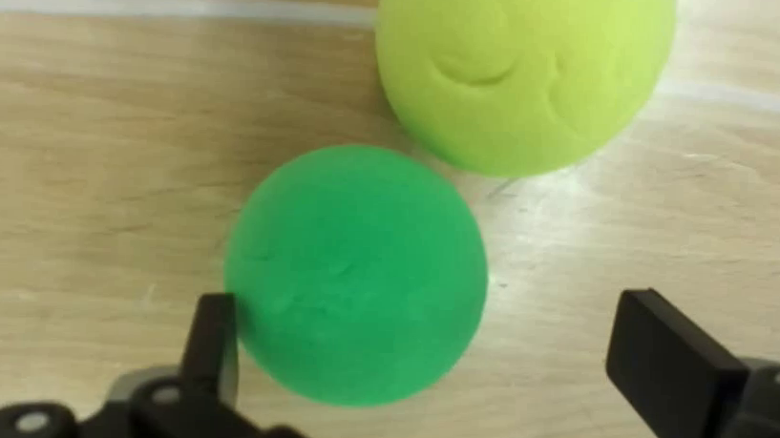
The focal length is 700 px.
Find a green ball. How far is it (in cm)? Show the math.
Pixel: (357, 276)
Edge pixels: (356, 145), (356, 406)
Apparent size = 406 - 145 = 261 px
Actual size ≈ 5.6 cm
Distance from the camera = focal length * actual size / apparent size = 700 * 5.6 / 261 = 15.0 cm
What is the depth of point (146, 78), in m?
0.165
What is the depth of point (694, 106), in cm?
19.9
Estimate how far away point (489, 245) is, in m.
0.201
